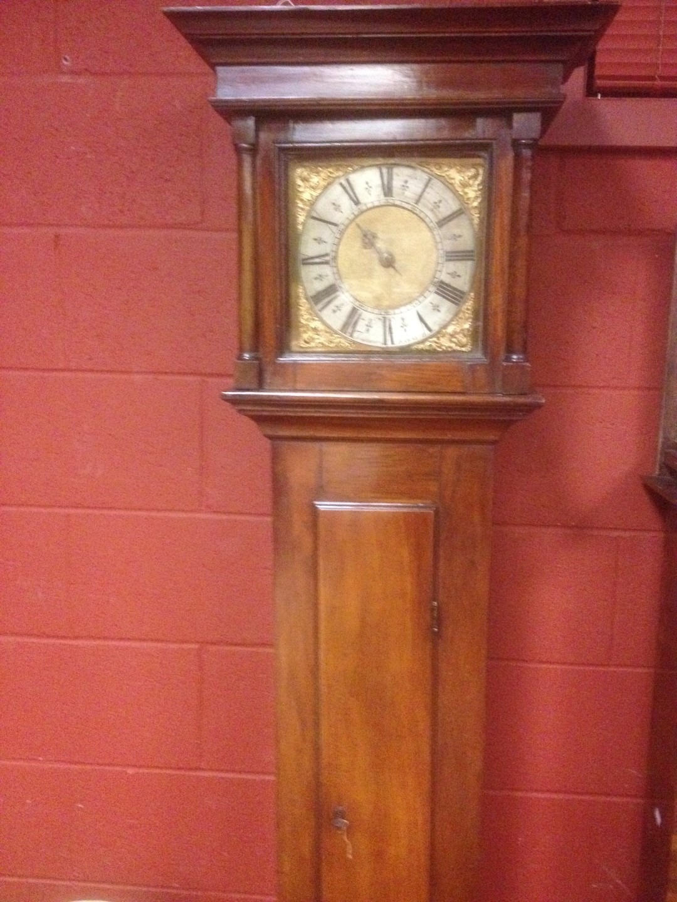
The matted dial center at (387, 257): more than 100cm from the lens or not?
yes

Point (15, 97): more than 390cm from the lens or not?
no

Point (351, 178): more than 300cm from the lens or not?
no

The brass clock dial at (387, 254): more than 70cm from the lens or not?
yes

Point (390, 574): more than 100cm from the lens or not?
yes

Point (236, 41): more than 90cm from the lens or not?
yes

